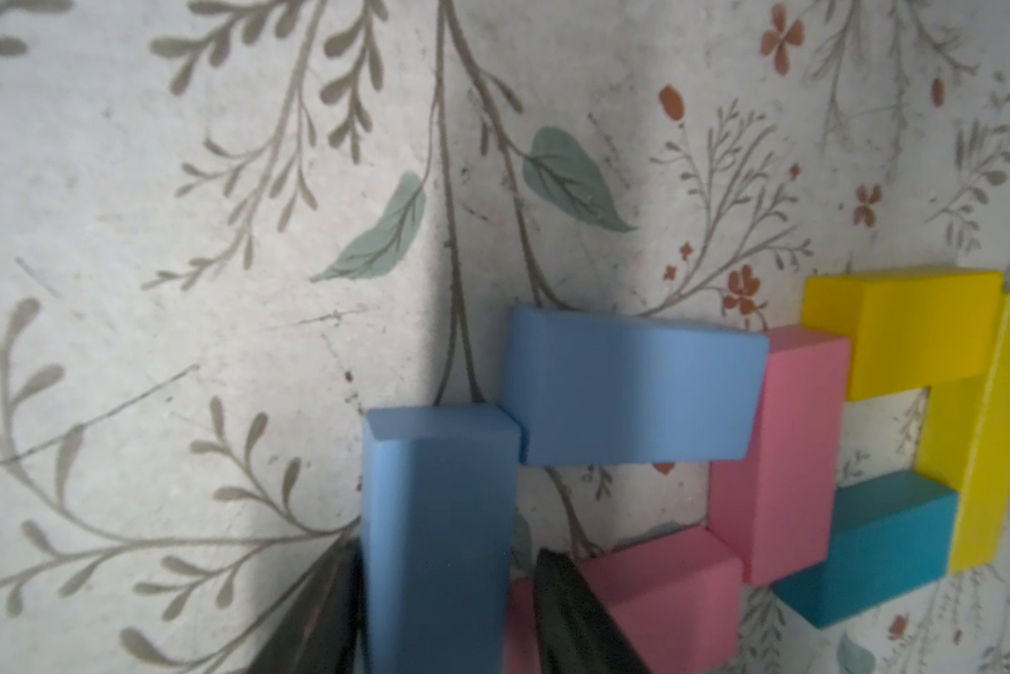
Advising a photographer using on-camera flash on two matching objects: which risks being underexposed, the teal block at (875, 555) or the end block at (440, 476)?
The teal block

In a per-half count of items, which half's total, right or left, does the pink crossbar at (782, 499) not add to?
Left

